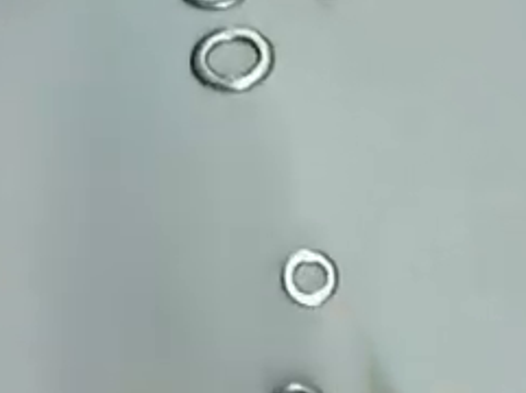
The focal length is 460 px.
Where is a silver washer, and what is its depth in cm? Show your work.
Pixel: (208, 75)
Edge pixels: (193, 58), (271, 58)
Size in pixels = 271 - 193 = 78 px
True size ≈ 3.4 cm
Distance = focal length · true size / size in pixels = 460 · 3.4 / 78 = 20.1 cm
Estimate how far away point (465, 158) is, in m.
0.171
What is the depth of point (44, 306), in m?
0.153
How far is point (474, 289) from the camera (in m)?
0.152
